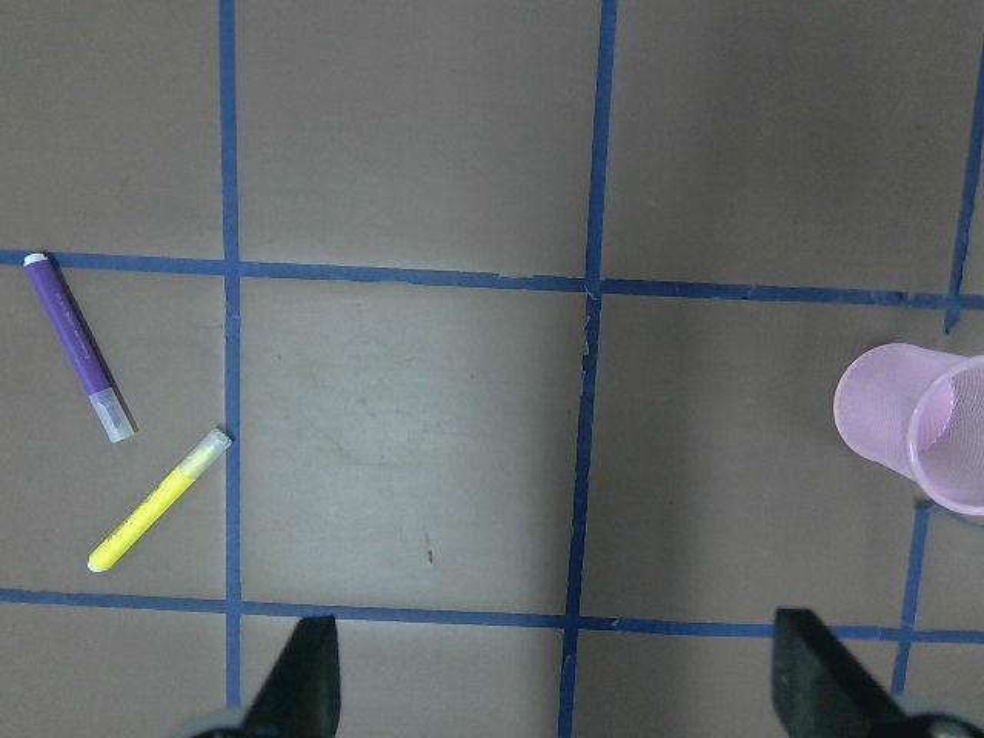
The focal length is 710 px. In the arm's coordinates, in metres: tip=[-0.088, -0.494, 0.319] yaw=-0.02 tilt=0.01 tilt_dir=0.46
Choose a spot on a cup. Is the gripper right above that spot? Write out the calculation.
Cup: pixel (907, 400)
Going straight down, the gripper lands at: (513, 404)
Gap right in the image ≈ 0.219 m
Gap up in the image ≈ 0.012 m
Image right, in the arm's axes = (cos(yaw), sin(yaw)) = (cos(-0.02), sin(-0.02)) = (1.000, -0.020)
Image up, in the arm's axes = (-sin(yaw), cos(yaw)) = (0.020, 1.000)
Move = gap right × image right + gap up × image up = 0.219 × (1.000, -0.020) + 0.012 × (0.020, 1.000) = (0.219, 0.008) m
Goal = tip + move = (-0.088, -0.494) + (0.219, 0.008) = (0.131, -0.486) m
Length of the move = √(0.219² + 0.008²) = 0.219 m
Lined up (within 0.02 m)? 0.219 ≥ 0.02, so no
